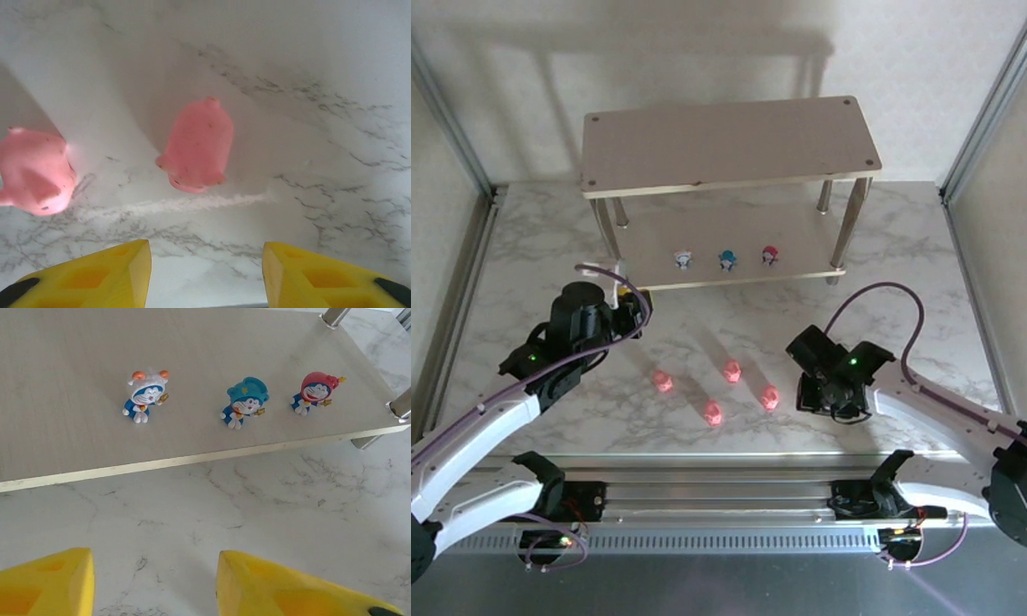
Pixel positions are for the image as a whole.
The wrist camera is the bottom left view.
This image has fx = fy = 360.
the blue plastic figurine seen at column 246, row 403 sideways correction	right by 7.4cm
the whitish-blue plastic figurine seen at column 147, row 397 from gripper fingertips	19.9cm
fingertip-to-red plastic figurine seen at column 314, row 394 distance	30.9cm
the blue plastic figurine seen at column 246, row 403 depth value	30.3cm
